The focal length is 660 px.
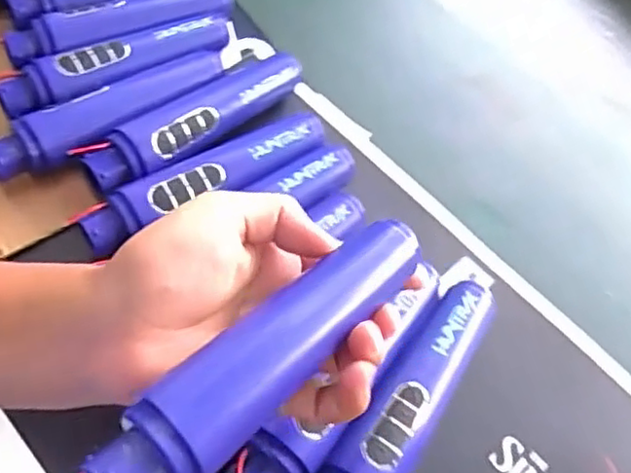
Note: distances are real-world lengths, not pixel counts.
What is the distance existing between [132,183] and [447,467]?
0.247 m

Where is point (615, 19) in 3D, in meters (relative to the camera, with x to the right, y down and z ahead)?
(0.279, -0.203, 0.633)

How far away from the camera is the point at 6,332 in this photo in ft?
0.859

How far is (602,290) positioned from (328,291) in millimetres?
282

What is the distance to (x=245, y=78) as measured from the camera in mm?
457

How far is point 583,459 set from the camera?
402 millimetres

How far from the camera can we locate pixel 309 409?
29.5cm

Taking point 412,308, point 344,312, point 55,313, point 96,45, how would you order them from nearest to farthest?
point 55,313
point 344,312
point 412,308
point 96,45

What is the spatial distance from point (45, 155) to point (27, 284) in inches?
6.11

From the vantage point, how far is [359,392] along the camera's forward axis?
0.279 metres

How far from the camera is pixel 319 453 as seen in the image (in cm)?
34.6

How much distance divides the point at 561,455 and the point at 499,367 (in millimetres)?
58

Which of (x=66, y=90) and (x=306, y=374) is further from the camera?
(x=66, y=90)

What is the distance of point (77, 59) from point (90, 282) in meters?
0.226

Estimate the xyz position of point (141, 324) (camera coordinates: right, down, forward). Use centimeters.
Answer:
(-7.0, 3.5, 26.2)

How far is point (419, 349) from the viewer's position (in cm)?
38.1

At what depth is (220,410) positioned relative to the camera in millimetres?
254

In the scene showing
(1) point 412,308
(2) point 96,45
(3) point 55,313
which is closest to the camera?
(3) point 55,313

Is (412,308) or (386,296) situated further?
(412,308)

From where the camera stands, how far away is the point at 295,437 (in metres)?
0.342

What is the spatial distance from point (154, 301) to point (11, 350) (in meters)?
0.062

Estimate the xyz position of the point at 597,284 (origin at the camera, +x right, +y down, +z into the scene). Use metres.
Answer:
(0.200, 0.034, 0.493)

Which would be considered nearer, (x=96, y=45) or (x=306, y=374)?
(x=306, y=374)
